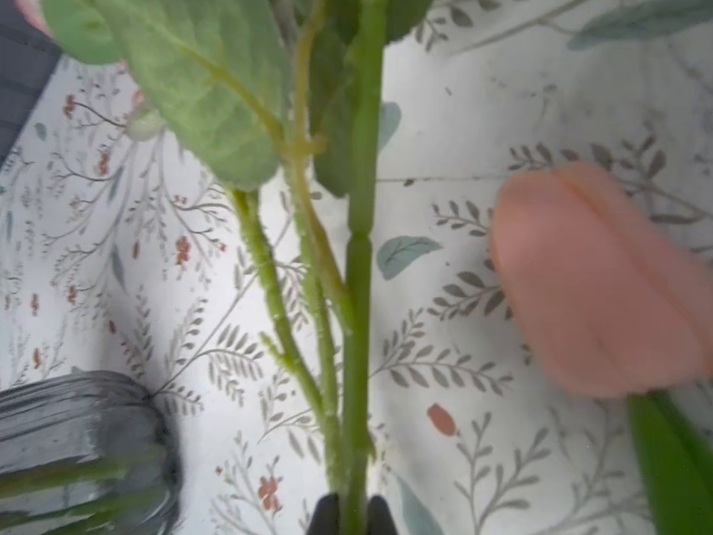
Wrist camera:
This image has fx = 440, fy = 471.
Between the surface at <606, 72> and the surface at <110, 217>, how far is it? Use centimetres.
around 26.5 cm
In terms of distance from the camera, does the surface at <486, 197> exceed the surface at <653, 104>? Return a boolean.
true
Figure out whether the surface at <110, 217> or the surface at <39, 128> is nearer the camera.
the surface at <110, 217>
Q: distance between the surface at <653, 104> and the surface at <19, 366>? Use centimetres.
around 44.7 cm
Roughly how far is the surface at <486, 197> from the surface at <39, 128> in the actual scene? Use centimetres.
around 37.9 cm
